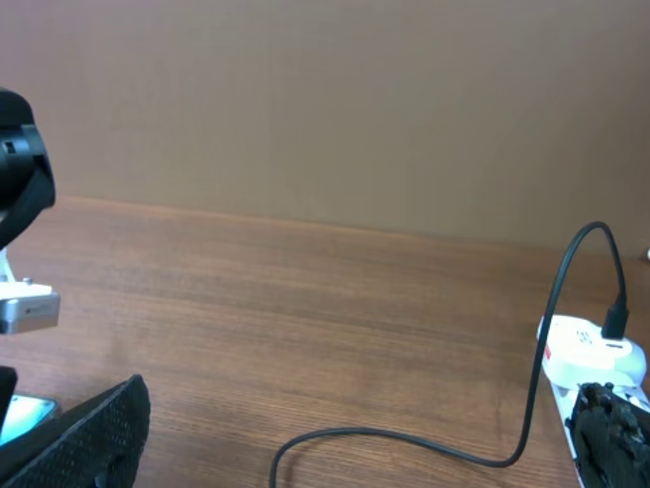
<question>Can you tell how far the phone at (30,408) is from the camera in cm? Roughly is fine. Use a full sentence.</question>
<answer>Looking through the camera, the phone at (30,408) is about 31 centimeters away.</answer>
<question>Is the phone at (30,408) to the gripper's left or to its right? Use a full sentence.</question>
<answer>To center on the phone at (30,408), the arm must translate left.</answer>
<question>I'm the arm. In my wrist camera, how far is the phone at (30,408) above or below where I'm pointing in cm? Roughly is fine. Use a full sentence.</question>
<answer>On the wrist cam picture, the phone at (30,408) is away from where the fingers aim, vertically, by 17 centimeters down.</answer>
